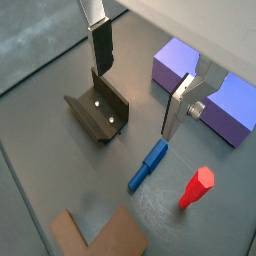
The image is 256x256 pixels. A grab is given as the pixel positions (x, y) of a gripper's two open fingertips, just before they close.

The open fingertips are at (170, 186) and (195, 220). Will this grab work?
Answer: No

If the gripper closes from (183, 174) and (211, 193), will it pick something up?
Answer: Yes

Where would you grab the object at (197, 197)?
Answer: [[185, 171], [209, 204]]

